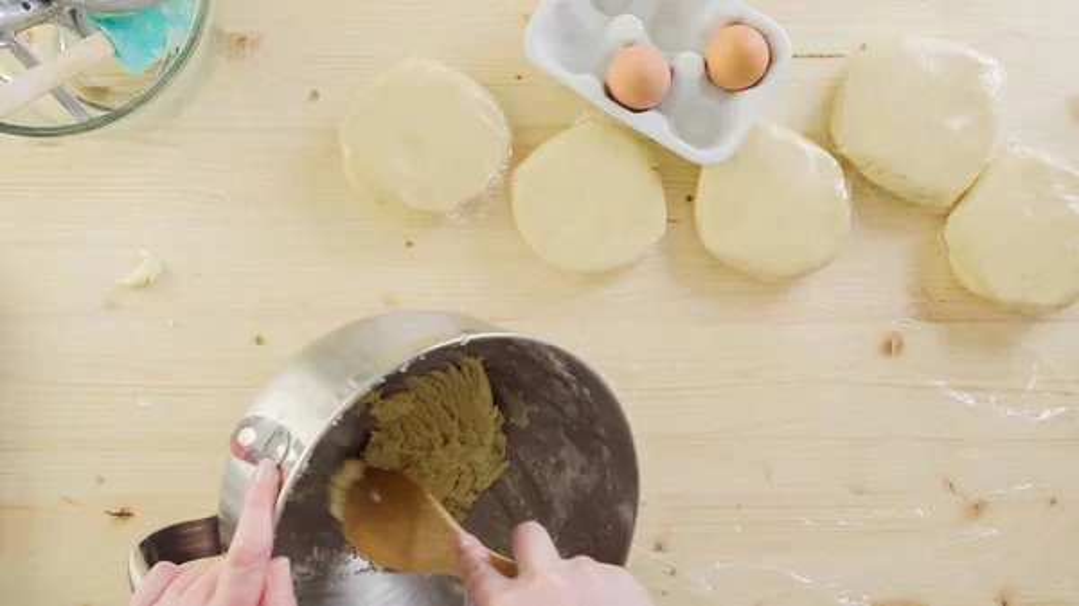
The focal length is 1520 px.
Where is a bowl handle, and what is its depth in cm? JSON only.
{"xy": [175, 547], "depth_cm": 96.2}
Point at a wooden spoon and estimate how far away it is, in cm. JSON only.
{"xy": [400, 524], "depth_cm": 99.3}
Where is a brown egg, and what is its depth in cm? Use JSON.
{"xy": [738, 58], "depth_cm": 114.1}
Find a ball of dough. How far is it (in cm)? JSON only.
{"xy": [918, 117], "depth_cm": 118.2}
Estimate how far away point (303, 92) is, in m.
1.205
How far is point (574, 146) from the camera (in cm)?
117.8
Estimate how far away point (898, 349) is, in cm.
121.9
